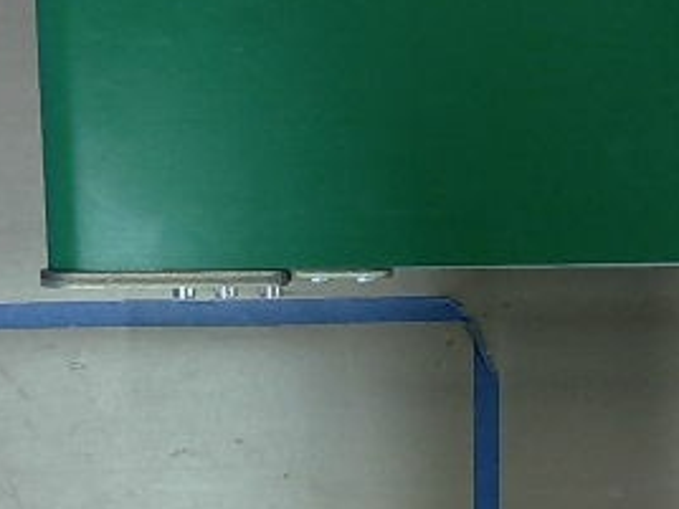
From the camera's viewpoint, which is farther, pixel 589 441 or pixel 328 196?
pixel 589 441

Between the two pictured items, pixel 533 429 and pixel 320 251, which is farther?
pixel 533 429

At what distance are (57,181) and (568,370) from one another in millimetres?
204

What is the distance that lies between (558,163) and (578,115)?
0.053ft

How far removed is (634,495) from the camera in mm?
453

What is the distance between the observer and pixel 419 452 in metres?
0.454

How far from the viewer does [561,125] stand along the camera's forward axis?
0.376 m

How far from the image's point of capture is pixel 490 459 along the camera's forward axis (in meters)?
0.454

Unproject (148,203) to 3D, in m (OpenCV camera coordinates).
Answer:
(-0.061, -0.016, 0.379)

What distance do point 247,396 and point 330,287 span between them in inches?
2.11

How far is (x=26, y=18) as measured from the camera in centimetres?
44.5

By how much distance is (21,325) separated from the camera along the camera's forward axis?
453 mm

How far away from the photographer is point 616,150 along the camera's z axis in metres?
0.376

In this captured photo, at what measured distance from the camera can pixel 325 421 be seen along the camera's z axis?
0.454 metres

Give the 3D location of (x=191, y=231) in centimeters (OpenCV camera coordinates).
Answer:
(-4.8, -0.7, 37.9)

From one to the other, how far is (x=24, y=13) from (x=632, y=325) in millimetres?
257

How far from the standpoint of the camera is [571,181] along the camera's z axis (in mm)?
377

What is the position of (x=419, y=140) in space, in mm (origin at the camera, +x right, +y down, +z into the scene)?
(25, -36, 377)

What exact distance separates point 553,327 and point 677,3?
0.132 m

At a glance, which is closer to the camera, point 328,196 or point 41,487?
point 328,196

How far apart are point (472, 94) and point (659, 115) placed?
5.9 centimetres
